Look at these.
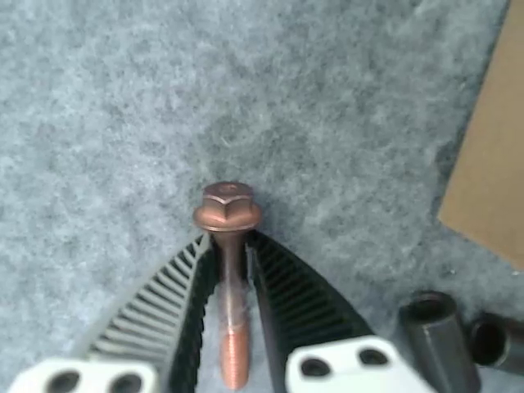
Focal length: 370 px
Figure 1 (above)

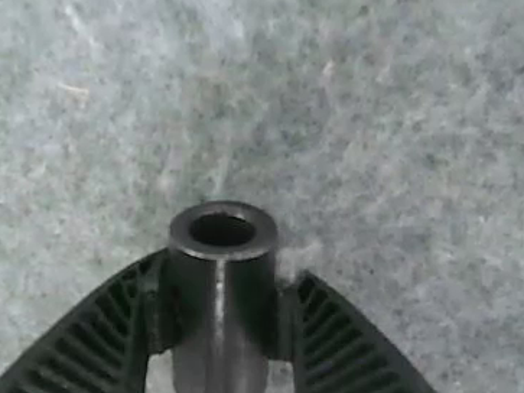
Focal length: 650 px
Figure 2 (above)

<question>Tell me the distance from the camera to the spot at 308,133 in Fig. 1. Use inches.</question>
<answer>4.4 in</answer>
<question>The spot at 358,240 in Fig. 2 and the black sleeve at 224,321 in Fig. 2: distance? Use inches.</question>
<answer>1.4 in</answer>
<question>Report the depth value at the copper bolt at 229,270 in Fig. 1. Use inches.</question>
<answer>4.4 in</answer>
